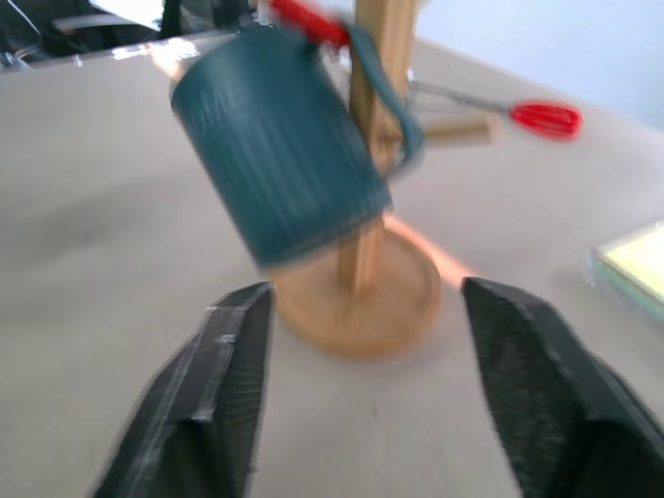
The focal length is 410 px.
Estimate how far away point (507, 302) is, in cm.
7.9
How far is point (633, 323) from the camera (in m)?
0.272
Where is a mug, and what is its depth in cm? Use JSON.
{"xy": [259, 108], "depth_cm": 16.4}
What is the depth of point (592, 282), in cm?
29.6
